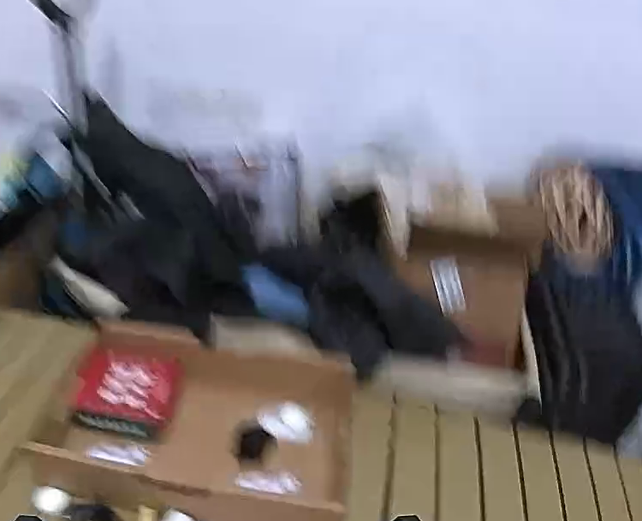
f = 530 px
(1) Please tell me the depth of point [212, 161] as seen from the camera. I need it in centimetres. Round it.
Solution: 100 centimetres.
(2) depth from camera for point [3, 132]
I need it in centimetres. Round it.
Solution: 107 centimetres.
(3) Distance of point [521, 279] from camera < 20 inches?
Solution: Nope.
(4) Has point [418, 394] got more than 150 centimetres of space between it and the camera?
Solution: Nope.
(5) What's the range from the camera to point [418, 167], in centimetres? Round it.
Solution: 99 centimetres.
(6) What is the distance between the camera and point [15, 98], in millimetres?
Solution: 1036 millimetres.
